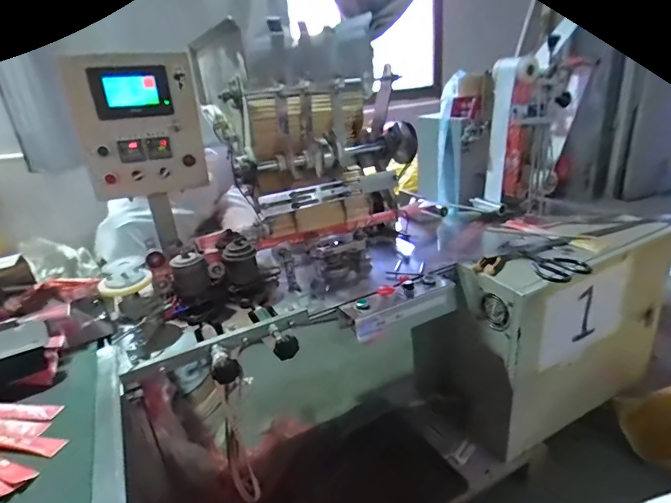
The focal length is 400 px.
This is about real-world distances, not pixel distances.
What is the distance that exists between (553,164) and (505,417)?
73.8 cm

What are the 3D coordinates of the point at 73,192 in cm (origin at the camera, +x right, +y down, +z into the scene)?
(-114.3, -25.5, 176.3)

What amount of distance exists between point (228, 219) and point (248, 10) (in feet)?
3.045

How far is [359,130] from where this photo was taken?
103.6 centimetres

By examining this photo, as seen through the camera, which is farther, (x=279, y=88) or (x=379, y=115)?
(x=379, y=115)

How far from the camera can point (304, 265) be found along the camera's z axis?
1024mm

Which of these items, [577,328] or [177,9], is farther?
[177,9]

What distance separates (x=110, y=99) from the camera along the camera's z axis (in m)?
0.832

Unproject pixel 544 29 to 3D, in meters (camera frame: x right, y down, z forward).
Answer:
(0.579, -0.614, 1.119)

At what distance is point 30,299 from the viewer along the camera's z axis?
2.620 feet

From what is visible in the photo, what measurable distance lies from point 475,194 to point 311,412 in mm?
861

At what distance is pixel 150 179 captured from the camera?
89.7 centimetres

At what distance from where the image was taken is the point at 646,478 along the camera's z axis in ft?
3.458

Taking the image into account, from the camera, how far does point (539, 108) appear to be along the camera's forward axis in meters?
1.140

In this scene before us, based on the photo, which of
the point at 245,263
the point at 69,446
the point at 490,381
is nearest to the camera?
the point at 69,446

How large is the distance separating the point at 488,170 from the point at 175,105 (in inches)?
35.08

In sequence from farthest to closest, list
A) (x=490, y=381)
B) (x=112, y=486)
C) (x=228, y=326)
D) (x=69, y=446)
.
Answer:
1. (x=490, y=381)
2. (x=228, y=326)
3. (x=69, y=446)
4. (x=112, y=486)

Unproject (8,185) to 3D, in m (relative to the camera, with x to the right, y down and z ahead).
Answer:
(-1.367, -0.274, 1.687)

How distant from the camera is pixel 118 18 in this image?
5.217 ft

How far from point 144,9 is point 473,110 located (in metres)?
1.368

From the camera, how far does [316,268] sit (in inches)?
39.68

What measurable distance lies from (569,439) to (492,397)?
10.07 inches

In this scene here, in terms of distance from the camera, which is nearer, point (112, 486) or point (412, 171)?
point (112, 486)
